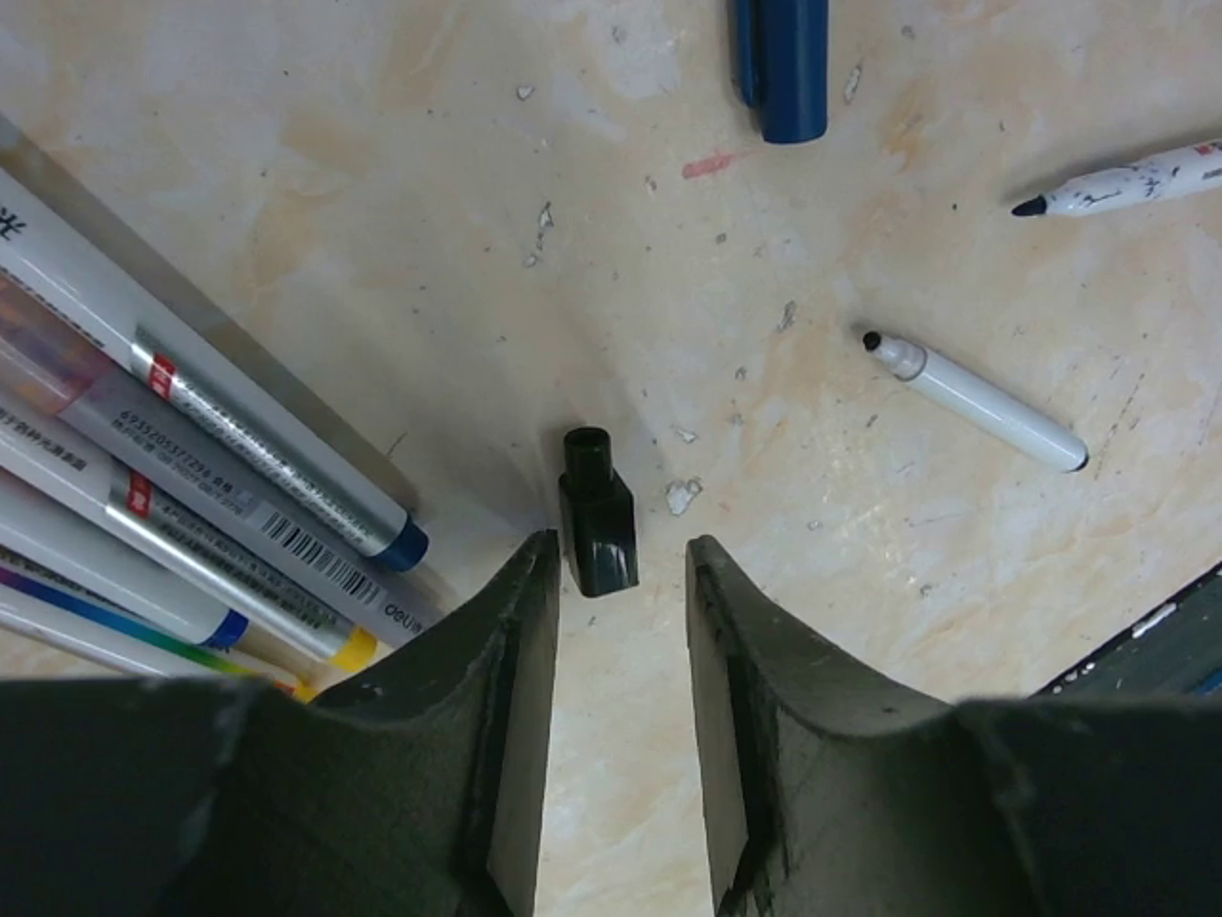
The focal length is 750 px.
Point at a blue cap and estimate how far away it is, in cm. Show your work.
Pixel: (783, 33)
Edge pixels: (739, 71), (825, 71)
Size in the image = 825 - 739 = 86 px
Physical size: about 1.4 cm
Distance = focal length * physical size / size in the image = 750 * 1.4 / 86 = 12.2 cm
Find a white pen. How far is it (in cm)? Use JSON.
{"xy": [927, 371], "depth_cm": 15.9}
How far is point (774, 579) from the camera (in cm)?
18.5
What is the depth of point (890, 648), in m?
0.215
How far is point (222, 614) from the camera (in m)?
0.130
